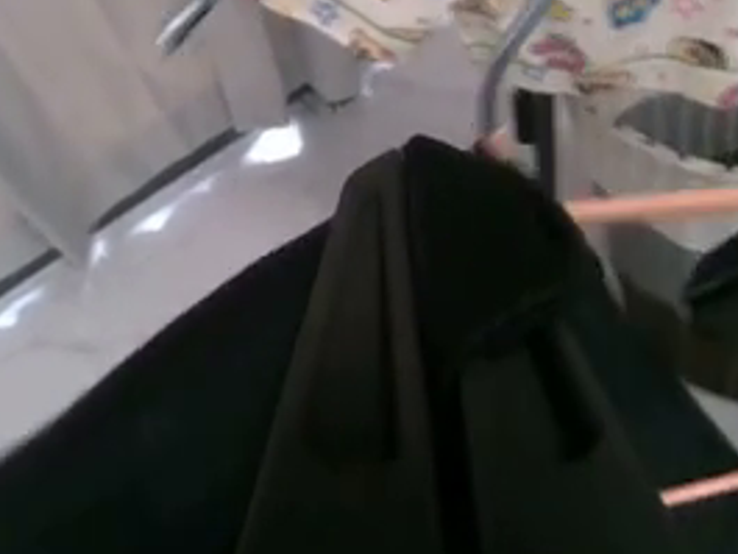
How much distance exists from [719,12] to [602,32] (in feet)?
0.316

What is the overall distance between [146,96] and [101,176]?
173 mm

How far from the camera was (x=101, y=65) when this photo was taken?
54.77 inches

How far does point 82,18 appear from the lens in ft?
4.287

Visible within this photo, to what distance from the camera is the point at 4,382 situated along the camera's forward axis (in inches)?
58.83

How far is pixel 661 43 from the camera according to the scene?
2.621ft

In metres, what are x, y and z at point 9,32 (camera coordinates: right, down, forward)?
(-0.515, -0.351, 1.252)

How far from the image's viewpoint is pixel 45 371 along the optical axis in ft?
4.899

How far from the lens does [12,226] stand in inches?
59.34

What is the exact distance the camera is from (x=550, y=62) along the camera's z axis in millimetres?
827

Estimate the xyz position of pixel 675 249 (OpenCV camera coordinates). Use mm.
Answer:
(339, -32, 1016)

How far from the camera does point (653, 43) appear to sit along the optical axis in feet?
2.626

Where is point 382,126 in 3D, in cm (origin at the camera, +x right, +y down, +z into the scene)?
(2.5, -27.9, 166.5)

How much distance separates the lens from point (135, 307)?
153.5cm
